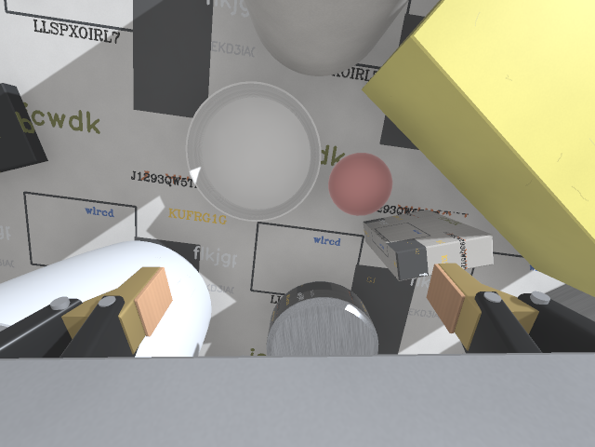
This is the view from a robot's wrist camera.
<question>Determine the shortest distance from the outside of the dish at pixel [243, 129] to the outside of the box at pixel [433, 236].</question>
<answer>4.9 cm</answer>
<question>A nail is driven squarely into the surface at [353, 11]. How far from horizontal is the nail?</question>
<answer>1°</answer>
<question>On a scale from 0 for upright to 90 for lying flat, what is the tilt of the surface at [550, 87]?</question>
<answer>90°</answer>
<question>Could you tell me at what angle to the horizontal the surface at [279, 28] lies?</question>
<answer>89°</answer>
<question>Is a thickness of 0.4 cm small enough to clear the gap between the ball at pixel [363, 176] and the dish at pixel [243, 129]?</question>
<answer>yes</answer>
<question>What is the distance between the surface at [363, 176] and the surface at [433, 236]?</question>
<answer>5.3 cm</answer>
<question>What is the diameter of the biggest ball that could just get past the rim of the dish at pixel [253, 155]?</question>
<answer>9.1 cm</answer>
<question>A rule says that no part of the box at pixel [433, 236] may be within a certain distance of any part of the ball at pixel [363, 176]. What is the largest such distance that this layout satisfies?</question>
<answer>1.1 cm</answer>
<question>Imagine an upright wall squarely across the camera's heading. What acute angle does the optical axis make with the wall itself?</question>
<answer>13°</answer>
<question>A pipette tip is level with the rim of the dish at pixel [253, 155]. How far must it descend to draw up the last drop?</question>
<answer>1.3 cm</answer>
